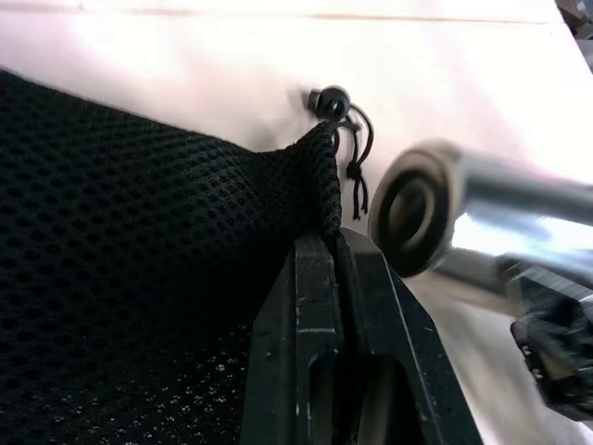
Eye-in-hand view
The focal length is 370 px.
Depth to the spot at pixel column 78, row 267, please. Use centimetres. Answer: That's 8.0cm.
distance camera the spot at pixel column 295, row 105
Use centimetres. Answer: Depth: 16.3cm.
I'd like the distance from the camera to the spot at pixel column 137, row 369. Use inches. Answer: The depth is 3.1in.
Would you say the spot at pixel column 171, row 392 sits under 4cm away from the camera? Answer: no
